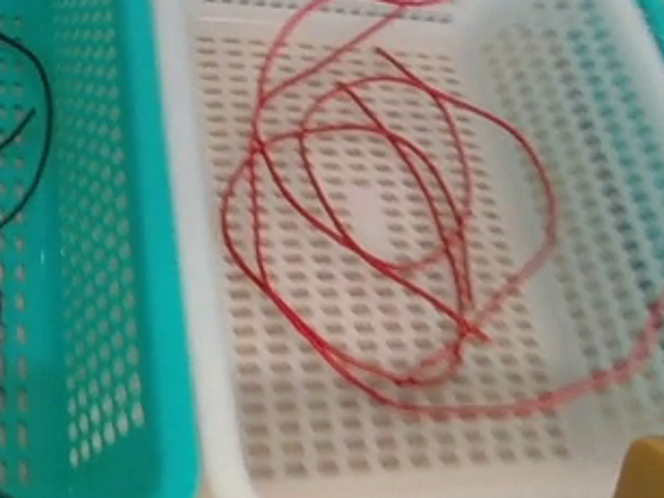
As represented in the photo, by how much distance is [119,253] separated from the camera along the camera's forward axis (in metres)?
0.323

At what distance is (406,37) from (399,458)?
0.864ft

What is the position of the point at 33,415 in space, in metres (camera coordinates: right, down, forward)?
(-0.129, 0.072, 0.357)

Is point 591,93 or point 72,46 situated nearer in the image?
point 72,46

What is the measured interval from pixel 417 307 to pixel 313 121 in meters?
0.120

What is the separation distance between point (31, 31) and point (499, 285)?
0.967 feet

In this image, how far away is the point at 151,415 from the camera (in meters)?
0.283

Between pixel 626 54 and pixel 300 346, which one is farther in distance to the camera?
pixel 626 54

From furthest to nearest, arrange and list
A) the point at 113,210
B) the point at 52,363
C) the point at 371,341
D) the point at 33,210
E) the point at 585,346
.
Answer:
the point at 585,346 > the point at 371,341 > the point at 33,210 > the point at 52,363 > the point at 113,210

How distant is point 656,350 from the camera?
0.436 meters

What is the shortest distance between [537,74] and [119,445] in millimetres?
331

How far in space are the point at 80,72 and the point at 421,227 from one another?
0.205 meters

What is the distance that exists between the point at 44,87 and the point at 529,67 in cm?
28.2

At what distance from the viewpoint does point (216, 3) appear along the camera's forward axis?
1.585ft

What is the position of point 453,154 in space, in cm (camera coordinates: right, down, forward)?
(7.1, -5.7, 51.1)

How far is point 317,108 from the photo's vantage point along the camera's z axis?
19.26 inches

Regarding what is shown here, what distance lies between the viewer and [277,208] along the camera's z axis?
1.476ft

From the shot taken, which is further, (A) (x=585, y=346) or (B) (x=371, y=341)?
(A) (x=585, y=346)

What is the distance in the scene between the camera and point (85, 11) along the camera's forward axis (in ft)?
1.295

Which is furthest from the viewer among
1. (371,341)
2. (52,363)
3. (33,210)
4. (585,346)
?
(585,346)

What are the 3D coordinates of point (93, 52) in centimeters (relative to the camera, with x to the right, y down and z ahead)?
(-11.0, -9.1, 37.5)

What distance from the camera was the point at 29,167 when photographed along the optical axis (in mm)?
407

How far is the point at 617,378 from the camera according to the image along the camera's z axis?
45.1 centimetres
